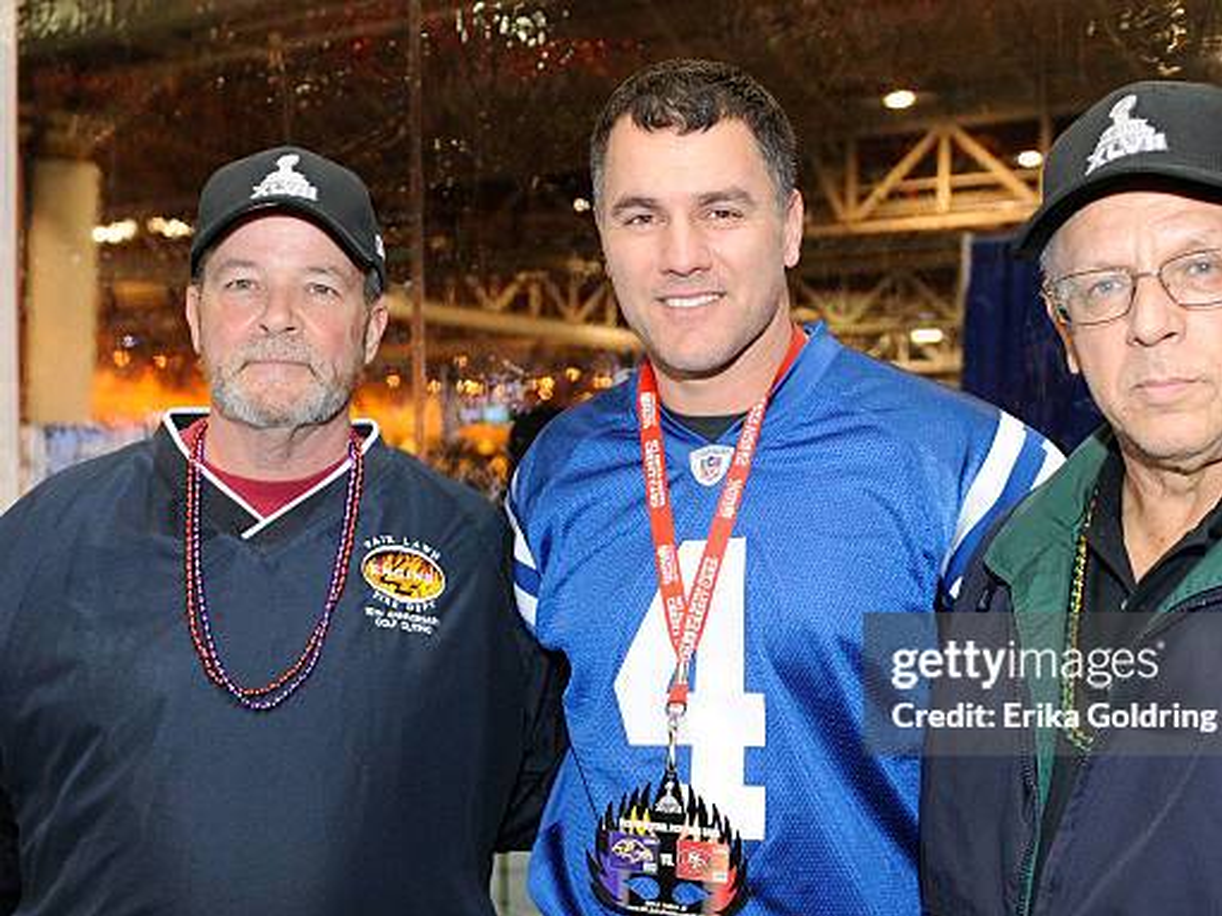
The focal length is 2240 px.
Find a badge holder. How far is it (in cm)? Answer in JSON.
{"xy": [668, 847], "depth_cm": 173.9}
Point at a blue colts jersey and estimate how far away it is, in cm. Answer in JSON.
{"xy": [759, 656], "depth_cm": 177.4}
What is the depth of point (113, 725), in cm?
179.3
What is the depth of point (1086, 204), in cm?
156.6
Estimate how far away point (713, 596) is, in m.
1.788
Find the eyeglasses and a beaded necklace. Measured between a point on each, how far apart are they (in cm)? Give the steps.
Eyeglasses: at (1172, 278), depth ≈ 153.6 cm
Beaded necklace: at (202, 601), depth ≈ 183.8 cm
Difference in the image plane ≈ 77.3 cm
Depth difference = 183.8 - 153.6 = 30.2 cm
Straight-line distance = sqrt(difference in the image plane^2 + depth difference^2) = sqrt(77.3^2 + 30.2^2) = 83.0 cm
